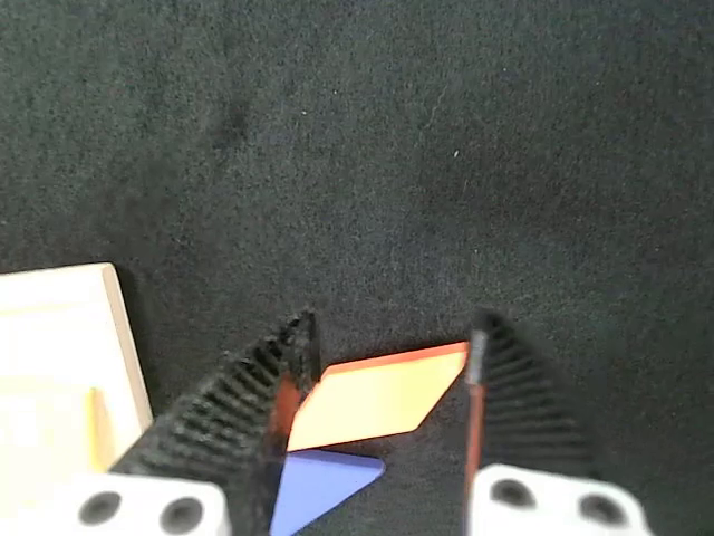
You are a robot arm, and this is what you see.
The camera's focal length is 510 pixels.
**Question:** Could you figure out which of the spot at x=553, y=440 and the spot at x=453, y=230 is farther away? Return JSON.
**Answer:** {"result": "spot at x=453, y=230"}

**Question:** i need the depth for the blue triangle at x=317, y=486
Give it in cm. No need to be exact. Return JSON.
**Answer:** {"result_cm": 17}

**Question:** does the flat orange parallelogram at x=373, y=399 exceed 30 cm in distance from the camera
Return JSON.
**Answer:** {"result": false}

